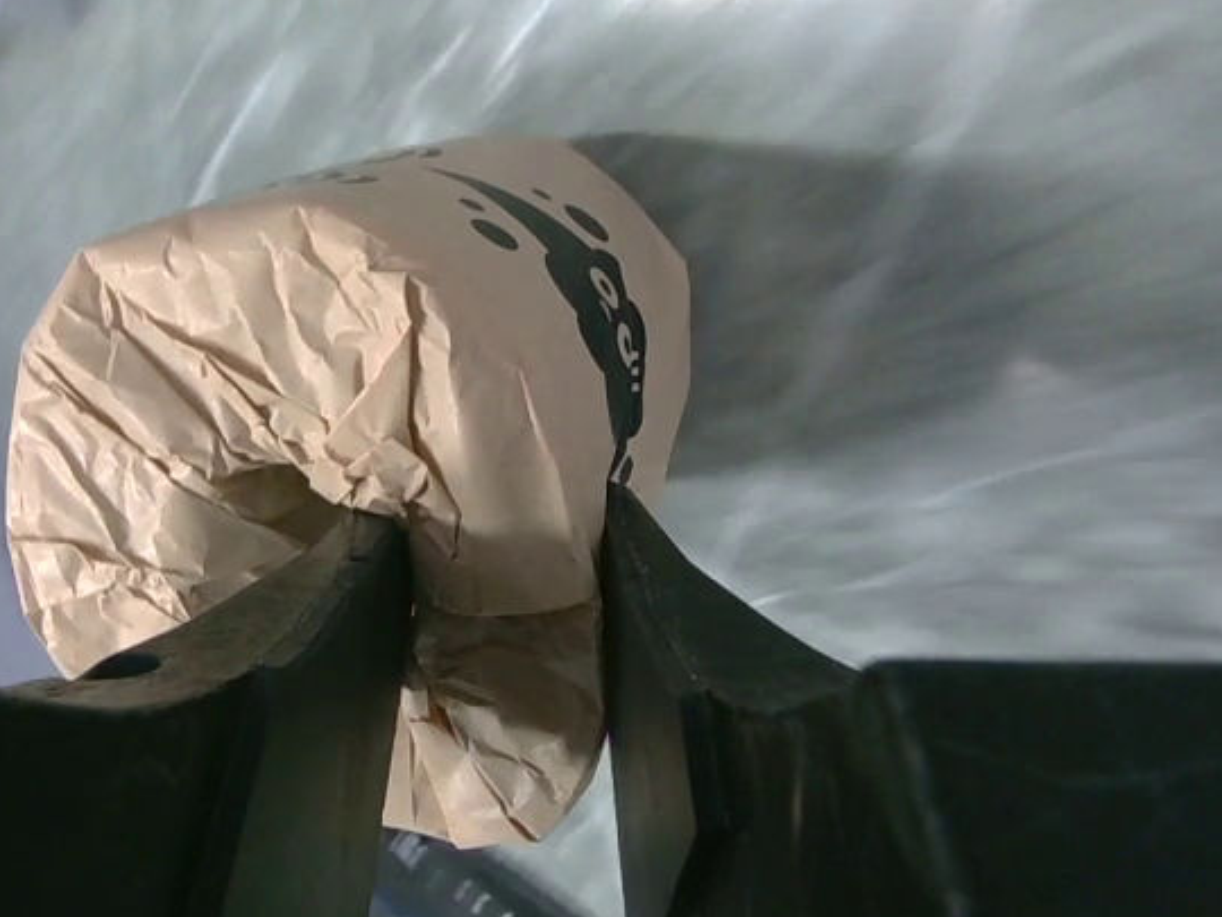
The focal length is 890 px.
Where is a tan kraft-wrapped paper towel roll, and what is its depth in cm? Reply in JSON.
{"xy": [435, 336], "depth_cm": 11.2}
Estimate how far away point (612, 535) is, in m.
0.120
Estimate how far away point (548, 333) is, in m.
0.125
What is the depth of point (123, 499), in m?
0.136
